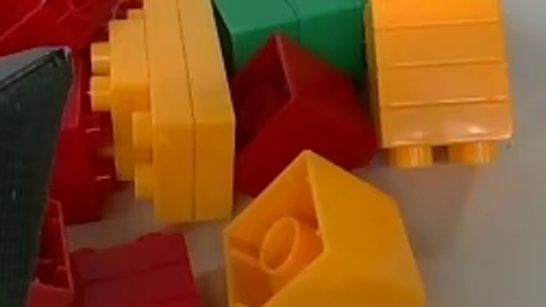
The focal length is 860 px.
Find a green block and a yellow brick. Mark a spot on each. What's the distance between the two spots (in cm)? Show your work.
Green block: pixel (294, 7), depth ≈ 22.3 cm
Yellow brick: pixel (433, 75), depth ≈ 20.5 cm
Gap in the image plane ≈ 3.7 cm
Depth gap = 22.3 − 20.5 = 1.8 cm
Distance = √(gap in the image plane² + depth gap²) = √(3.7² + 1.8²) = 4.1 cm
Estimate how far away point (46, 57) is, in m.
0.096
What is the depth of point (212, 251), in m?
0.199
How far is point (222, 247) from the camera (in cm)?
20.0
